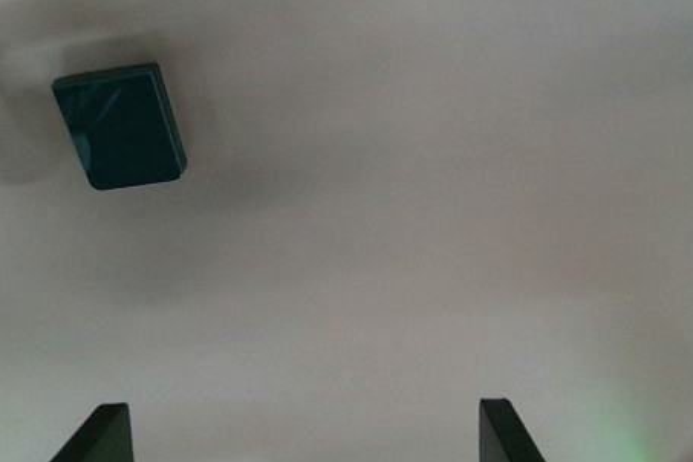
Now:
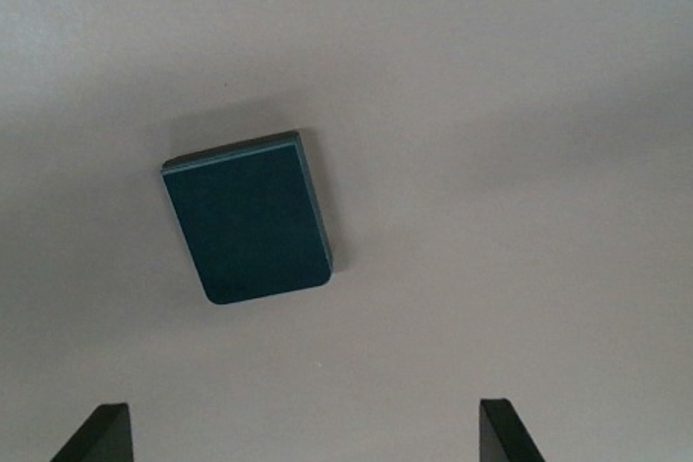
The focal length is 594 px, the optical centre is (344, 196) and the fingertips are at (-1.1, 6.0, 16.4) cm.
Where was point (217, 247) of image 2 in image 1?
[96, 146]
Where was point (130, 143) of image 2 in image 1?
[27, 61]
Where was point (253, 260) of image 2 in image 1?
[123, 158]
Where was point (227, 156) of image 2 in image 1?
[100, 78]
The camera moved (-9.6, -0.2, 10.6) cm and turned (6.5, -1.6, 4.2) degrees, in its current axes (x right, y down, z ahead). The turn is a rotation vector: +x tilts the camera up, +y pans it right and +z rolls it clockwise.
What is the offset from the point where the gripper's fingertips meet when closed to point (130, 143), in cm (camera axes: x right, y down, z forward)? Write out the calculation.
Same point in image 1: (27, 61)
Lens distortion: small
Corrected for the turn = (27, 61) rotated by (-6.5, 1.6, -4.2) degrees = (47, 154)
Parallax in x = 47 - 130 = -83 px
Pixels from centre = 47 - 344 = -297 px
Depth = (focal length * move right - pixels from centre * move ahead) / parallax = (594 * (-9.6) - (-297) * 10.6) / (-83) = (-5702.4 - (-3148.2)) / (-83) = -2554.2 / (-83) = 30.8 cm
Right of the camera = (x - centre x) * depth / focal length = (130 - 344) * 30.8 / 594 = -11.1 cm
Down from the camera = (y - centre y) * depth / focal length = (143 - 196) * 30.8 / 594 = -2.7 cm
From the fingertips = (right, down, depth) - fingertips = (-11.1, -2.7, 30.8) - (-1.1, 6.0, 16.4) = (-10.0, -8.7, 14.4) cm
Would closing now pinch that exact spot? no
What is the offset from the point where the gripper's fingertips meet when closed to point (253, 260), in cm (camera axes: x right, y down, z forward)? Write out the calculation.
Same point in image 1: (123, 158)
Lens distortion: small
Corrected for the turn = (123, 158) rotated by (-6.5, 1.6, -4.2) degrees = (142, 241)
Parallax in x = 142 - 253 = -111 px
Pixels from centre = 142 - 344 = -202 px
Depth = (focal length * move right - pixels from centre * move ahead) / parallax = (594 * (-9.6) - (-202) * 10.6) / (-111) = (-5702.4 - (-2141.2)) / (-111) = -3561.2 / (-111) = 32.1 cm
Right of the camera = (x - centre x) * depth / focal length = (253 - 344) * 32.1 / 594 = -4.9 cm
Down from the camera = (y - centre y) * depth / focal length = (260 - 196) * 32.1 / 594 = 3.5 cm
From the fingertips = (right, down, depth) - fingertips = (-4.9, 3.5, 32.1) - (-1.1, 6.0, 16.4) = (-3.8, -2.5, 15.7) cm
Would closing now pinch that exact spot? no
